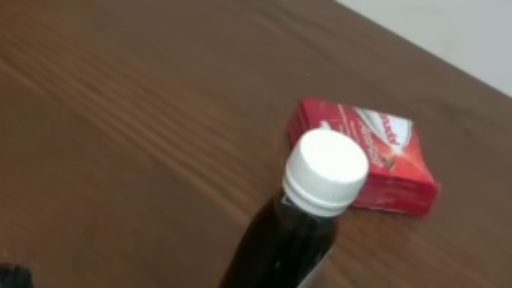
> Were the photo reflected across its horizontal midline, where would the red box at (x=402, y=188) end up, right or left?
right
> To centre the red box at (x=402, y=188), which direction would be productive to pan, left or right?
right
